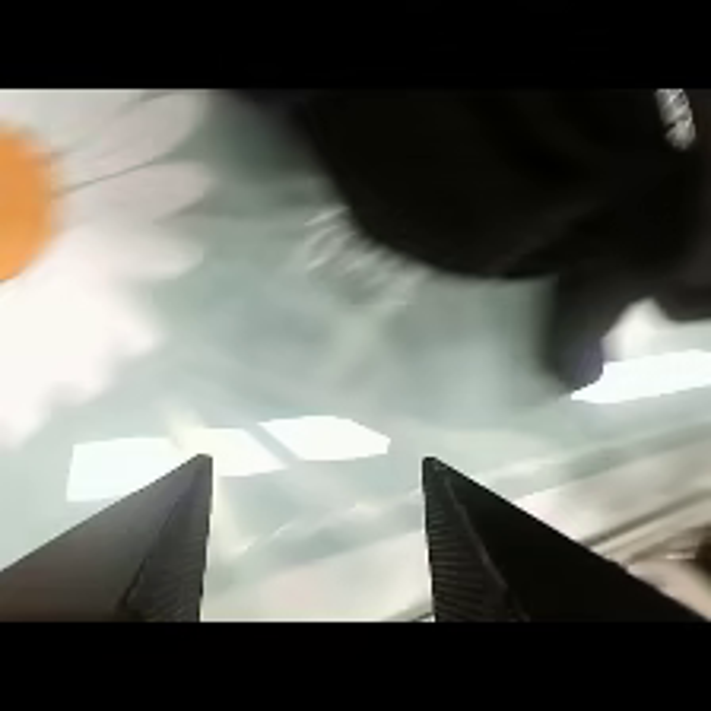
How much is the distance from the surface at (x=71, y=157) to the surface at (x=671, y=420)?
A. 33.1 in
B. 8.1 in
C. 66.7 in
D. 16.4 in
D
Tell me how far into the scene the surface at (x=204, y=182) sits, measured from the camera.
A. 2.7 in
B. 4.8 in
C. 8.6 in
C
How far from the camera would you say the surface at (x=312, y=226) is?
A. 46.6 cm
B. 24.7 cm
B
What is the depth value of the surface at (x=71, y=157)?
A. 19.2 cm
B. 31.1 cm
A
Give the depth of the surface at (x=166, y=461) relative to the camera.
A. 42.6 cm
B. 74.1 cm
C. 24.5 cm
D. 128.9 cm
C
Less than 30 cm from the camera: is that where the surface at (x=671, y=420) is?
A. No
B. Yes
A
